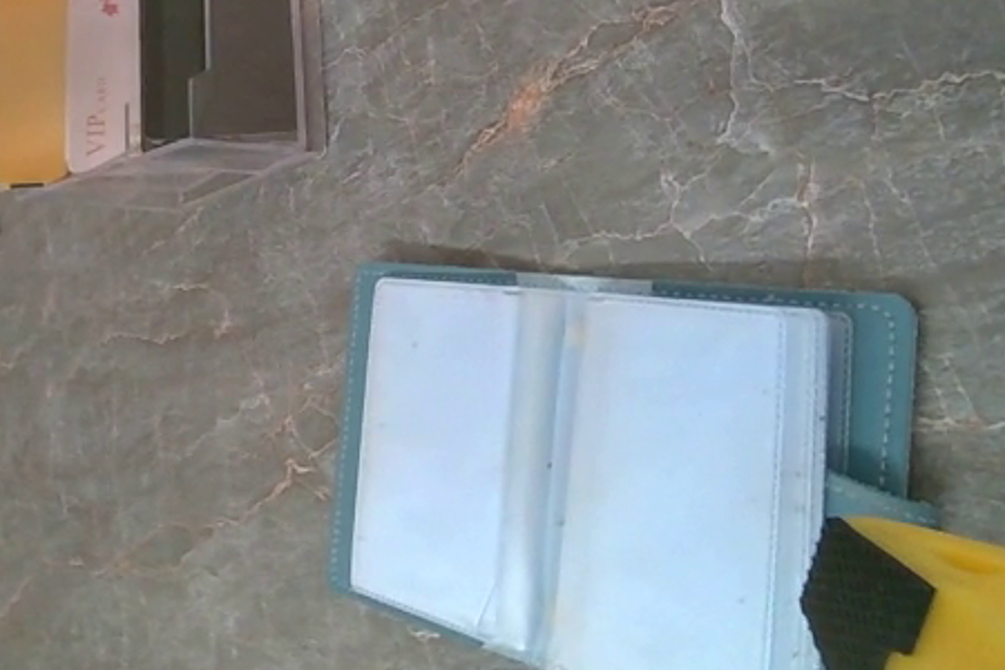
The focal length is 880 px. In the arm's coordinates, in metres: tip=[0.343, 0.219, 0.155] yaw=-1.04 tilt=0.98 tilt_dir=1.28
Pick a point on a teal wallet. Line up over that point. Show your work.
Teal wallet: pixel (820, 358)
Spot straight below the gripper: (807, 483)
Offset right in the image ≈ 0.006 m
Offset up in the image ≈ 0.026 m
Image right, in the arm's axes = (cos(yaw), sin(yaw)) = (cos(-1.04), sin(-1.04)) = (0.506, -0.862)
Image up, in the arm's axes = (-sin(yaw), cos(yaw)) = (0.862, 0.506)
Move = offset right × image right + offset up × image up = 0.006 × (0.506, -0.862) + 0.026 × (0.862, 0.506) = (0.025, 0.008) m
Goal = tip + move = (0.343, 0.219) + (0.025, 0.008) = (0.368, 0.227) m
Length of the move = √(0.025² + 0.008²) = 0.026 m
Lined up before moving (within 0.02 m)? 0.026 ≥ 0.02, so no
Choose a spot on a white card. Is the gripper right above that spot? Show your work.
White card: pixel (106, 119)
Spot straight below the gripper: (807, 483)
Offset right in the image ≈ -0.227 m
Offset up in the image ≈ 0.124 m
Image right, in the arm's axes = (cos(yaw), sin(yaw)) = (cos(-1.04), sin(-1.04)) = (0.506, -0.862)
Image up, in the arm's axes = (-sin(yaw), cos(yaw)) = (0.862, 0.506)
Move = offset right × image right + offset up × image up = -0.227 × (0.506, -0.862) + 0.124 × (0.862, 0.506) = (-0.008, 0.258) m
Goal = tip + move = (0.343, 0.219) + (-0.008, 0.258) = (0.335, 0.477) m
Length of the move = √((-0.008)² + 0.258²) = 0.258 m
Lined up (within 0.02 m)? 0.258 ≥ 0.02, so no
